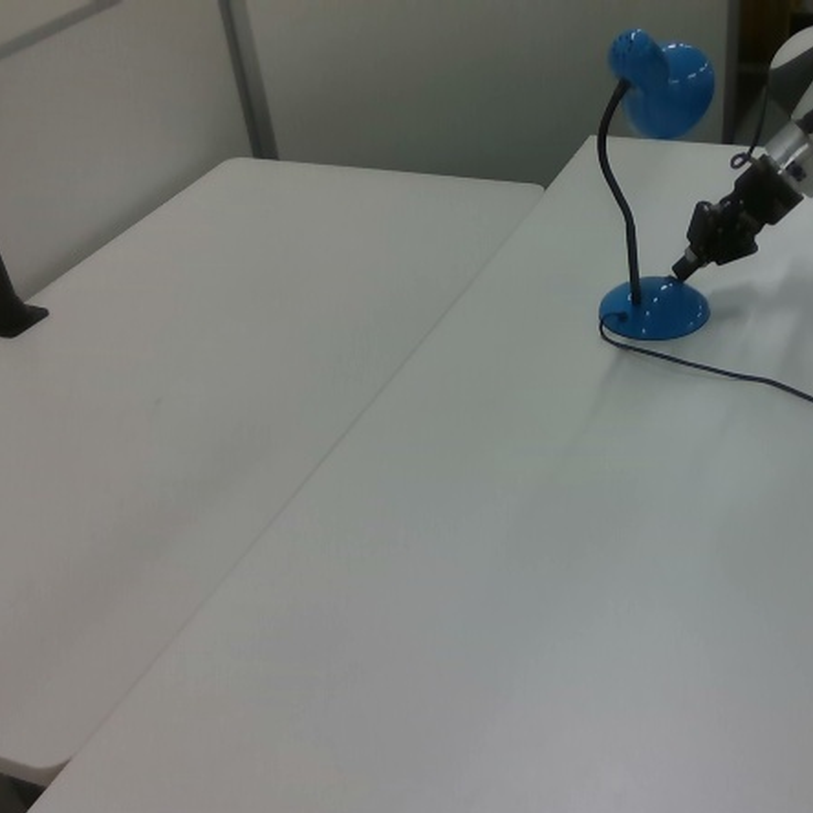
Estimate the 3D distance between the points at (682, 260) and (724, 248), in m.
0.055
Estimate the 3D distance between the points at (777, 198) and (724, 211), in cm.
6.4
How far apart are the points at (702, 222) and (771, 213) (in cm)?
8.4
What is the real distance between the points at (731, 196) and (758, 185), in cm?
3.7
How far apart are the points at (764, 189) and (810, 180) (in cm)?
5.4
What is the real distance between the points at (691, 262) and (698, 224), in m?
0.062
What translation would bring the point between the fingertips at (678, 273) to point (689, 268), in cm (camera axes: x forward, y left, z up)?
-1.8, -1.1, 0.4
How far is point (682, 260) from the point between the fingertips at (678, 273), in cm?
2.2
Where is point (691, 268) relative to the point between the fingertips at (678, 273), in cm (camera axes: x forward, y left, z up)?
-1.7, -1.4, 0.4
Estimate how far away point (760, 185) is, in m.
1.342
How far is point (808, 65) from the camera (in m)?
1.171
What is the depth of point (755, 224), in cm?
139.9
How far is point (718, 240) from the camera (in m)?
1.388
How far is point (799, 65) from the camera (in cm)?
118.1
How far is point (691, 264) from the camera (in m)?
1.418
